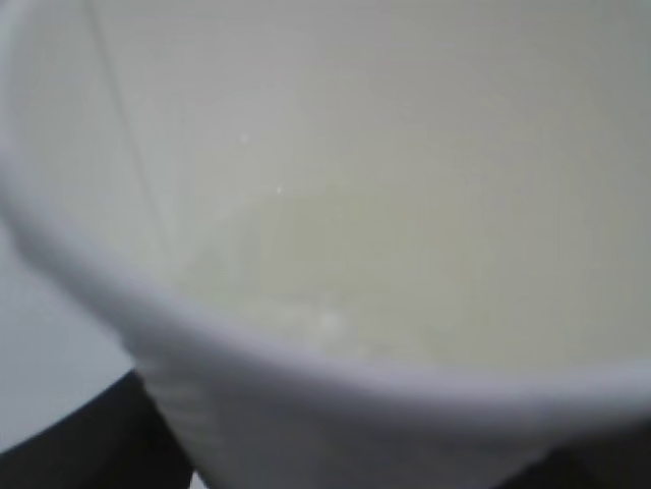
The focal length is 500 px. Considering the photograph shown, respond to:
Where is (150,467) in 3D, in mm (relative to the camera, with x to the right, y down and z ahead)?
(-27, 37, 79)

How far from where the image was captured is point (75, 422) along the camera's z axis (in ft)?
0.254

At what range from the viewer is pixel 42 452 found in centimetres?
6.9

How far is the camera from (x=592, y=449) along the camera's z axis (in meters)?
0.069

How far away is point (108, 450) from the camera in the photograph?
0.228ft

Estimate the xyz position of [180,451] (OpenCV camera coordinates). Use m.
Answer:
(-0.027, 0.041, 0.092)

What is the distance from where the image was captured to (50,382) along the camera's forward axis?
0.817 ft

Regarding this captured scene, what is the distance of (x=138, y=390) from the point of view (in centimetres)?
8.7

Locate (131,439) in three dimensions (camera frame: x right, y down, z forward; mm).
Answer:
(-28, 31, 73)

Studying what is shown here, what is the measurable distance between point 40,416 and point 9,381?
2.8cm

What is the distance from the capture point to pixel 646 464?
0.212 ft

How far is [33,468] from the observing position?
0.065 m

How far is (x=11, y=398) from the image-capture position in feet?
0.793
